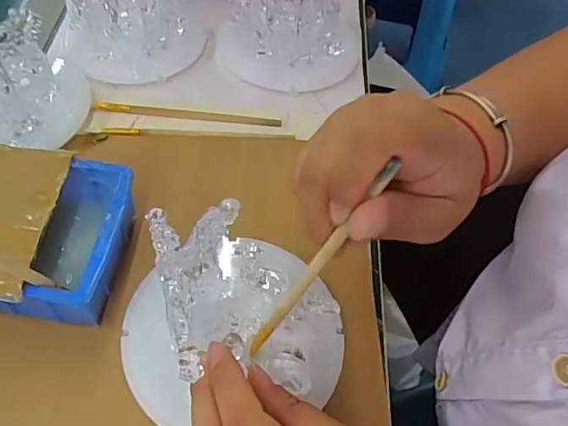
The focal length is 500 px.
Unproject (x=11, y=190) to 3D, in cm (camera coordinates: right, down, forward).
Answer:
(-16.2, -1.3, 28.6)

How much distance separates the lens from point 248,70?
1.474ft

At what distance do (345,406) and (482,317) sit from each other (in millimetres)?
92

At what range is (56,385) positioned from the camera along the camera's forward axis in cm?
28.1

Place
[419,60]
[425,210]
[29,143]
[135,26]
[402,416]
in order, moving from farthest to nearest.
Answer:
[419,60] > [402,416] > [135,26] > [29,143] > [425,210]

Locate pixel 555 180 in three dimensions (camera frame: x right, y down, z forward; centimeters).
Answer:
(13.7, -1.7, 26.5)

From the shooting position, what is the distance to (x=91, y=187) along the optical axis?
12.58 inches

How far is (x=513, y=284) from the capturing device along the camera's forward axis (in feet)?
0.879

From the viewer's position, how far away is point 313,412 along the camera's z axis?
0.784 ft

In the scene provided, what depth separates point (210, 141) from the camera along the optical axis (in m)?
0.402

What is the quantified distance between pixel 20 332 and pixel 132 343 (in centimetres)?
7.2

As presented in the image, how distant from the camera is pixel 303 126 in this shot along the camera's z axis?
0.423 m

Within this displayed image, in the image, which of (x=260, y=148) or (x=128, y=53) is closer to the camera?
(x=260, y=148)

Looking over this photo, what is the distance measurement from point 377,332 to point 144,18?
1.048 ft

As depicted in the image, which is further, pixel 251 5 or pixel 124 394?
pixel 251 5

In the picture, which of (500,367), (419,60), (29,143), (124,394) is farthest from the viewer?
(419,60)

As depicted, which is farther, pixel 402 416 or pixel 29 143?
pixel 402 416

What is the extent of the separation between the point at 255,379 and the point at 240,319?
56mm

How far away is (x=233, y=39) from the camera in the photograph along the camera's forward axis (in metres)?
0.460

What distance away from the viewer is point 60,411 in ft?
0.893

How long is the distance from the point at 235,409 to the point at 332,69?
330 mm

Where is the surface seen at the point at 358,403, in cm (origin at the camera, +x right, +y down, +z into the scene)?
(4.3, 11.0, 29.4)

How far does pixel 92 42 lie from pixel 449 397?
389 mm
